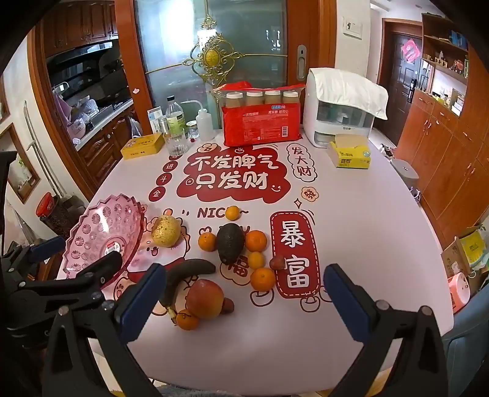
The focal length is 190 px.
Please estimate the real-world length of the dark avocado seen at (x=229, y=239), taking its longest visible dimension.
(A) 7.9 cm
(B) 3.8 cm
A
What's the spatial distance between the dark avocado seen at (x=229, y=239) and the red apple seen at (x=206, y=295)?
(A) 7.0 cm
(B) 11.7 cm
B
To grasp the dark avocado seen at (x=229, y=239), what opening width is needed?
(A) 5.4 cm
(B) 2.6 cm
A
